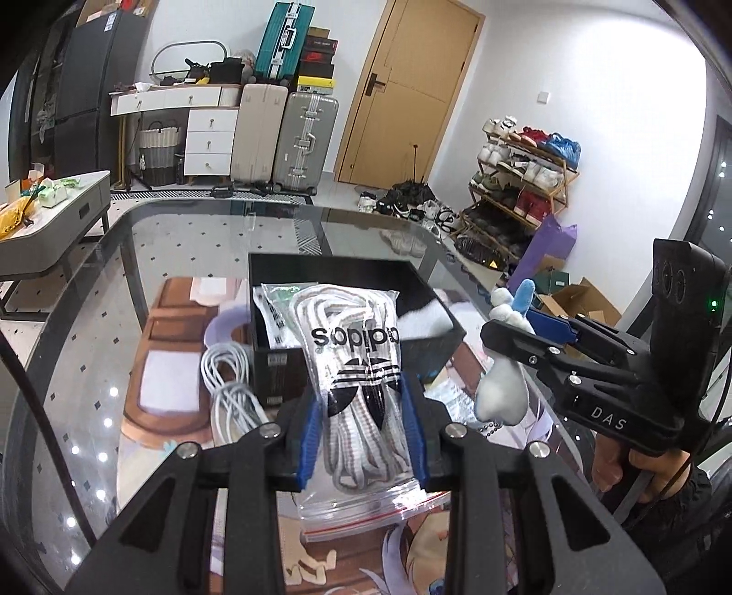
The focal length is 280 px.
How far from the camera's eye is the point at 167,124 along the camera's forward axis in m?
1.322

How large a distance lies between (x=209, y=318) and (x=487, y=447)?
0.279m

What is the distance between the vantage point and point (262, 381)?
18.5cm

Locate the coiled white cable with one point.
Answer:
(229, 384)

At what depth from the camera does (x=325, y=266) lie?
0.282 m

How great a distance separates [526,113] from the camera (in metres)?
1.444

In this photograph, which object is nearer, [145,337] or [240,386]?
[240,386]

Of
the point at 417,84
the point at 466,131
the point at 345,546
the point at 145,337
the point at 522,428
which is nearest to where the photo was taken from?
the point at 345,546

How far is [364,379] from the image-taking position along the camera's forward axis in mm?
116

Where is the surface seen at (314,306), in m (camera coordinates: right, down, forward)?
(-0.022, 0.001, 0.123)

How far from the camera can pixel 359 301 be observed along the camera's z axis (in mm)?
135

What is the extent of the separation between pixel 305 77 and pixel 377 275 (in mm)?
1888

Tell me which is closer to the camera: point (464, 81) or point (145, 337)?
point (145, 337)

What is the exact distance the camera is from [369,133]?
2147 millimetres

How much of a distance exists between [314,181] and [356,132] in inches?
28.63

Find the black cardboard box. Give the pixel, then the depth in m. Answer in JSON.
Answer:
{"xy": [274, 370], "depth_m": 0.180}

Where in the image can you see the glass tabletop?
[90, 320]

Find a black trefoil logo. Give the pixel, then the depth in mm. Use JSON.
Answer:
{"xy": [354, 367], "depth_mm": 116}

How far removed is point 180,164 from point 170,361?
198.2cm

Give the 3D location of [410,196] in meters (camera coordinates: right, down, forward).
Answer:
(0.394, -0.930, 2.273)

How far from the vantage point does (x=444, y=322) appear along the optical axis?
0.242 meters
